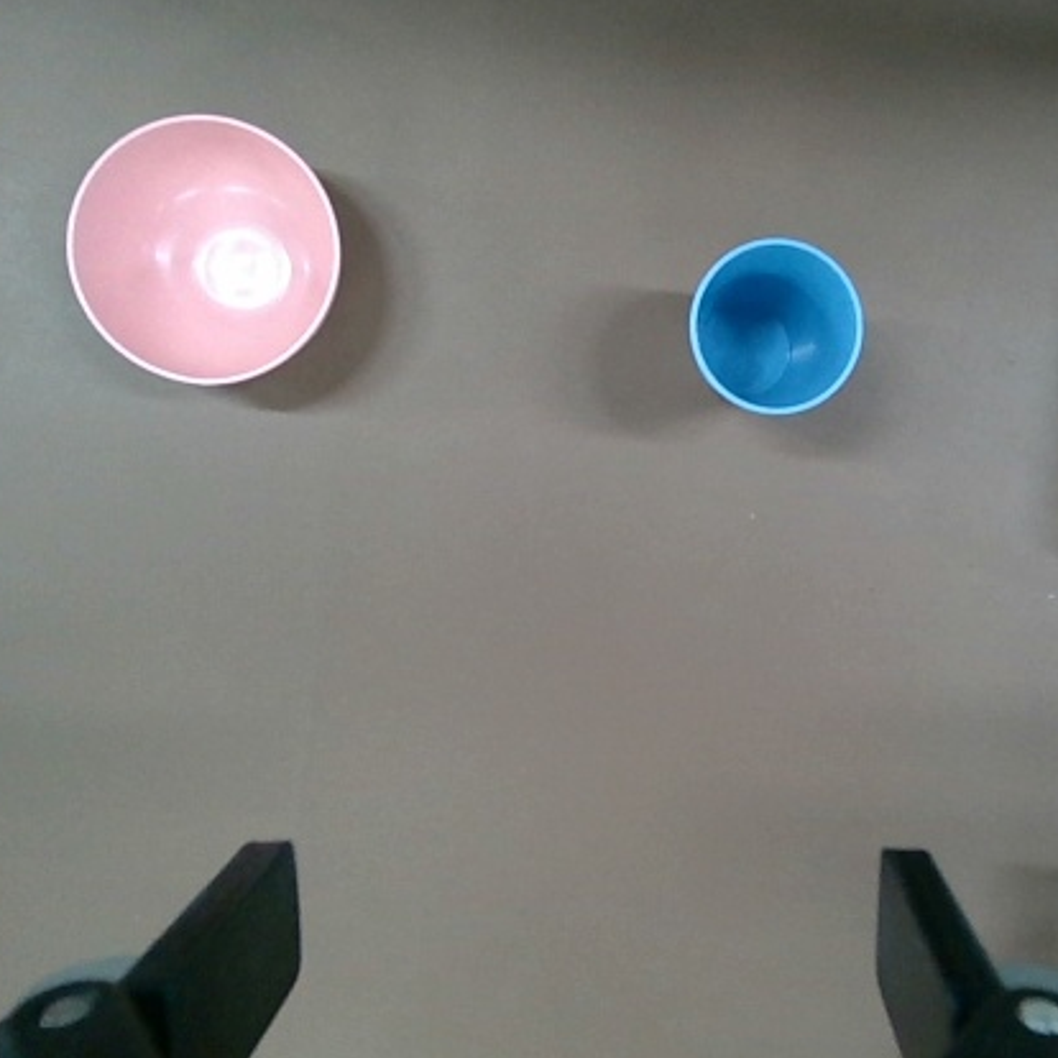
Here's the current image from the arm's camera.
Teleop here, how wide is the bowl located at x=200, y=231 so I can set the jaws? No need to be exact. Answer: approximately 13 cm
